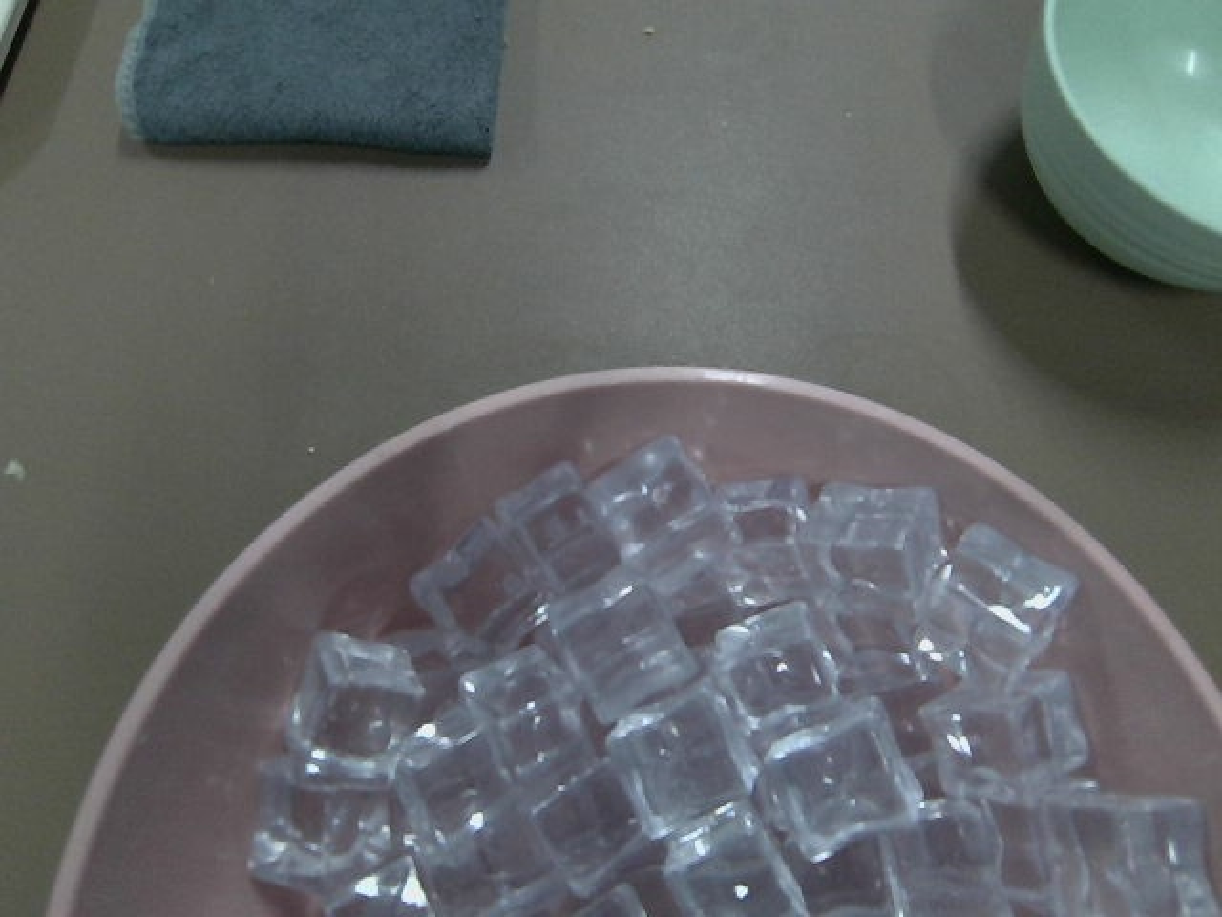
Operator: Is the ice at (680, 755) small enough across to fit a 1.4 centimetres opening?
Robot: no
